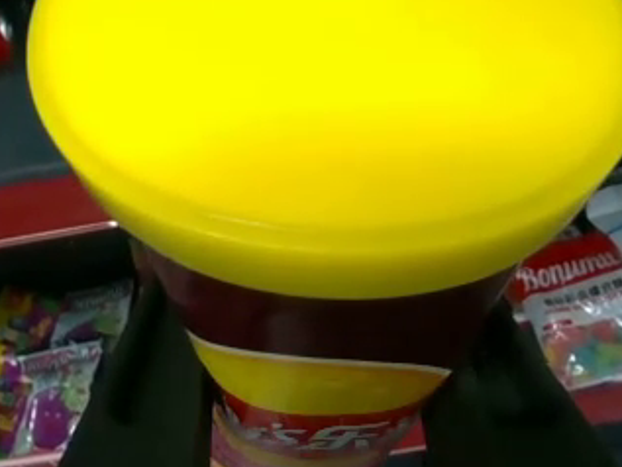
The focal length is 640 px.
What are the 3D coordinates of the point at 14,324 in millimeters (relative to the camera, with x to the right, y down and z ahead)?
(-398, 124, 820)

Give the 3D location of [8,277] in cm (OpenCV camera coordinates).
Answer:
(-42.6, 6.3, 86.2)

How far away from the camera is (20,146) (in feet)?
1.389

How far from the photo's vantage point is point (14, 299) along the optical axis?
0.849 m

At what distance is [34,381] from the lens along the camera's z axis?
2.423 feet

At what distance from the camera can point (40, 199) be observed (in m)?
0.400

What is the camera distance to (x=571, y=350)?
2.291ft

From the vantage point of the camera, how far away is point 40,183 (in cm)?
39.8

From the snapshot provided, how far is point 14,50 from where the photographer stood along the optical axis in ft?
1.740

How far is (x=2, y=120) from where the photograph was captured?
45.2 cm

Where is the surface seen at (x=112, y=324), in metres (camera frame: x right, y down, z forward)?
(-0.256, 0.119, 0.800)

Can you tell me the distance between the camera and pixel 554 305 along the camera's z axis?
0.716 m
